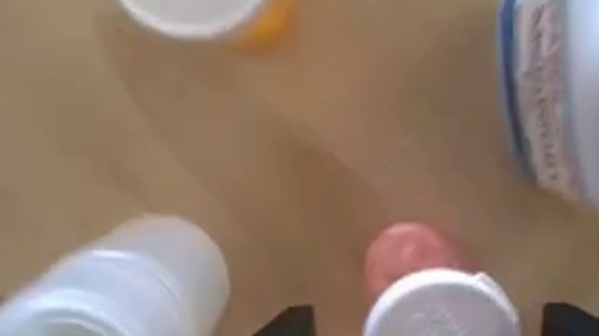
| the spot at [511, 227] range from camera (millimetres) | 165 |
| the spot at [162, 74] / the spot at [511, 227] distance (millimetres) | 92 |
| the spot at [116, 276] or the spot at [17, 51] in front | spot at [116, 276] |
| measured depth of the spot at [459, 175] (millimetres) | 164 |
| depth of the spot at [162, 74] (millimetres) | 165 |
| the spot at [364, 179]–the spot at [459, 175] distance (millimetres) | 23 |
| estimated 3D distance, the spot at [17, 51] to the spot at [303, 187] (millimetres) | 73 |
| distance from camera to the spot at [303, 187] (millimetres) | 167 |
